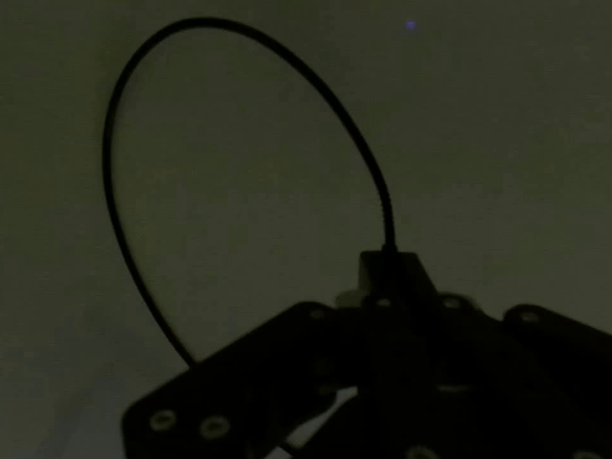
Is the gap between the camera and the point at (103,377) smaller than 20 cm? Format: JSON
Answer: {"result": false}
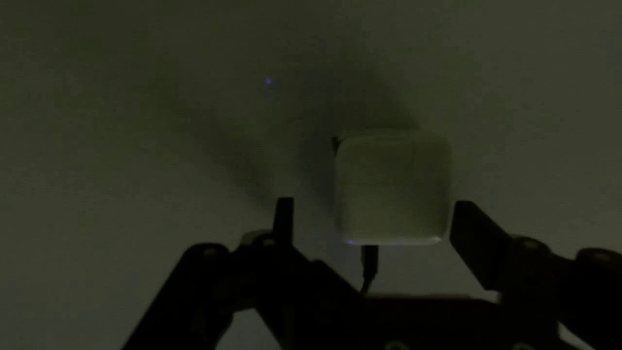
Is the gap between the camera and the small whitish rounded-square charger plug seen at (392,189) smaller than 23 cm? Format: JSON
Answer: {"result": true}
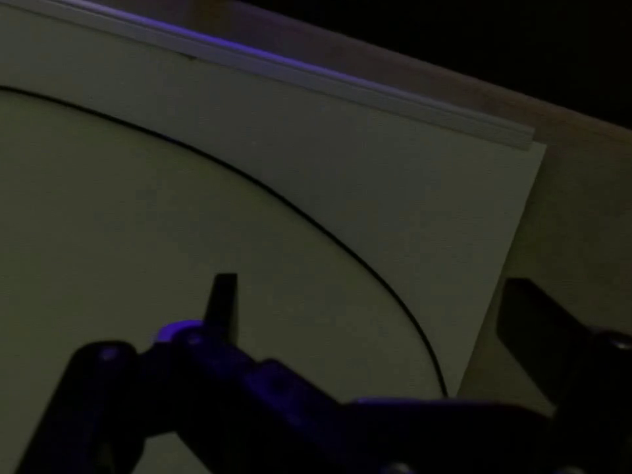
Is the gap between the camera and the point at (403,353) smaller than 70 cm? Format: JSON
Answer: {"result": true}
